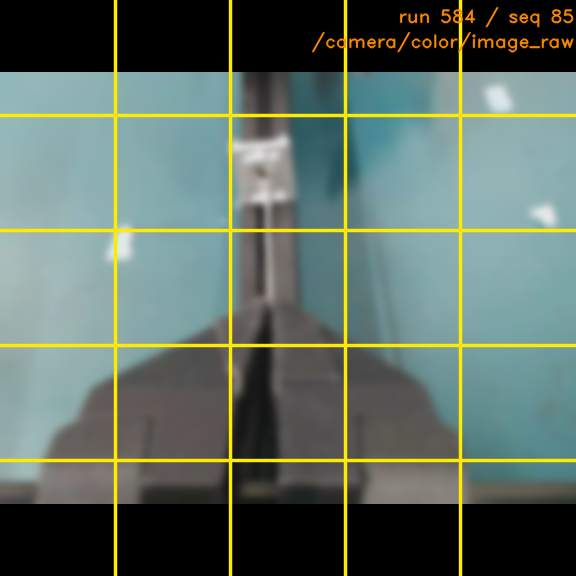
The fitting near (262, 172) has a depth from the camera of 19 centimeters.
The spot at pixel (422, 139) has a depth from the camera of 27 centimeters.
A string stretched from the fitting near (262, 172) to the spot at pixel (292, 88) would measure 12 centimeters.
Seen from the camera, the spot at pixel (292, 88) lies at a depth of 30 centimeters.
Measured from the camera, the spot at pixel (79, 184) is 27 centimeters away.
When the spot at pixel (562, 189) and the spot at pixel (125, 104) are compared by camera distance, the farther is the spot at pixel (125, 104).
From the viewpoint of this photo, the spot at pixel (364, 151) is 27 centimeters away.
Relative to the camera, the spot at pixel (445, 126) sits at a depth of 27 centimeters.
